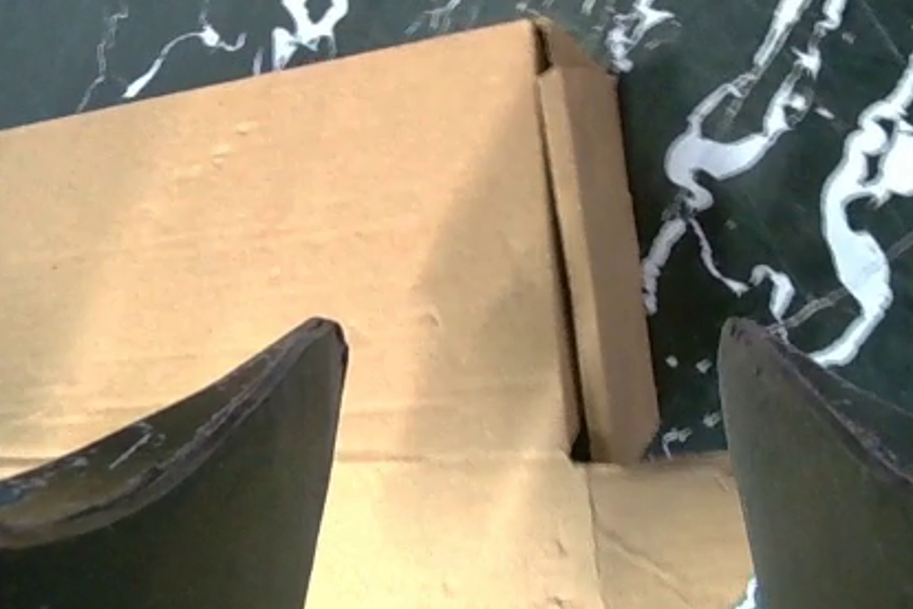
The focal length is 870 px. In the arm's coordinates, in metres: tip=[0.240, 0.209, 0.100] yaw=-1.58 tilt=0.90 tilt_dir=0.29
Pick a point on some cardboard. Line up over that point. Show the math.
Cardboard: pixel (426, 197)
Spot straight below the gripper: (588, 320)
Error right in the picture ~ -0.036 m
Error up in the picture ~ 0.026 m
Picture right, in the arm's axes = (cos(yaw), sin(yaw)) = (cos(-1.58), sin(-1.58)) = (-0.009, -1.000)
Picture up, in the arm's axes = (-sin(yaw), cos(yaw)) = (1.000, -0.009)
Move = error right * picture right + error up * picture up = -0.036 * (-0.009, -1.000) + 0.026 * (1.000, -0.009) = (0.026, 0.036) m
Goal = tip + move = (0.240, 0.209) + (0.026, 0.036) = (0.266, 0.245) m
Distance to move = sqrt(0.026**2 + 0.036**2) = 0.044 m
Lined up before moving (within 0.02 m)? 0.044 >= 0.02, so no
